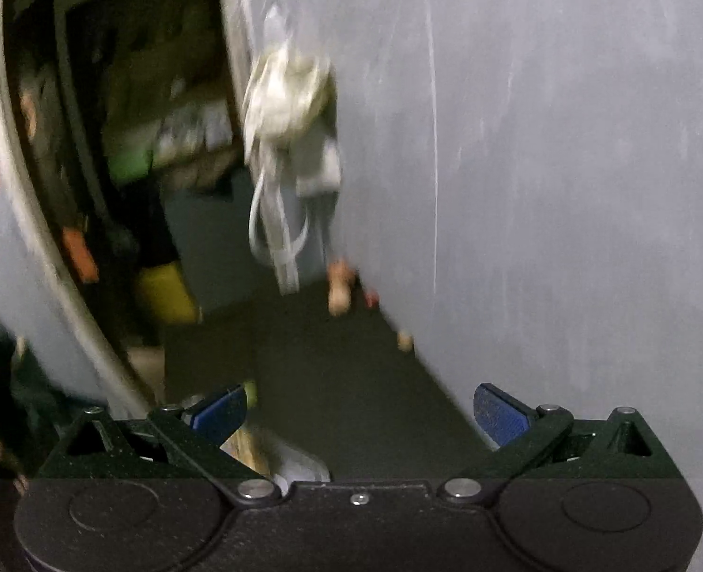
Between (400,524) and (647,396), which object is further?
(647,396)

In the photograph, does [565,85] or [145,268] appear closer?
[565,85]

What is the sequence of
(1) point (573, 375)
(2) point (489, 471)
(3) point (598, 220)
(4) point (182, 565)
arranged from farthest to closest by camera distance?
(1) point (573, 375)
(3) point (598, 220)
(2) point (489, 471)
(4) point (182, 565)

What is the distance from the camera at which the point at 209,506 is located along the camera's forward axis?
0.047 metres

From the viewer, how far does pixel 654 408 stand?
199 mm

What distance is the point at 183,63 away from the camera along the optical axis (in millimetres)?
1644

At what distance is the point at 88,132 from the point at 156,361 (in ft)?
4.586

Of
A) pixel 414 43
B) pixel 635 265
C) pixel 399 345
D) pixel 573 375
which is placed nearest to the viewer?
pixel 635 265

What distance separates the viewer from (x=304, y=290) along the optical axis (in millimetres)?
835

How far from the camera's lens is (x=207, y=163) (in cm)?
141.2

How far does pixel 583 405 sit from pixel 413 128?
39.1 cm

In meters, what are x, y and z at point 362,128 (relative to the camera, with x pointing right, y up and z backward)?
(0.018, 0.273, -0.571)

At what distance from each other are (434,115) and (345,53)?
0.271m

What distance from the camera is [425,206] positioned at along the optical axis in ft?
1.562

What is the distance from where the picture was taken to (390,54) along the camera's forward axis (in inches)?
16.24

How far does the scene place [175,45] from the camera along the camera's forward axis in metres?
1.551

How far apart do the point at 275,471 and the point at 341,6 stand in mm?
762

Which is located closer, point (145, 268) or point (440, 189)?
point (440, 189)

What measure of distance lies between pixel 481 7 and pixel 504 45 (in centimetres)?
5.1

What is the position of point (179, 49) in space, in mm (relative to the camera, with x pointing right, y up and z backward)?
(-1034, 1427, -1582)

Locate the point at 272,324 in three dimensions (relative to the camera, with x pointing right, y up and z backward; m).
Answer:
(-0.171, -0.082, -0.750)

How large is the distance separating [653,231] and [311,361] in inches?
22.90

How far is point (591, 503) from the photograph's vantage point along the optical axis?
42 millimetres
